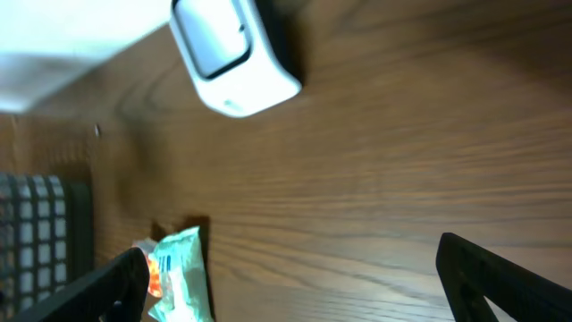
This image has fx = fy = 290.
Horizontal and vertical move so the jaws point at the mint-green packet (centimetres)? left by 11.7; down by 21.7
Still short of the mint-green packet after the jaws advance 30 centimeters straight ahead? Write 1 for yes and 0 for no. 0
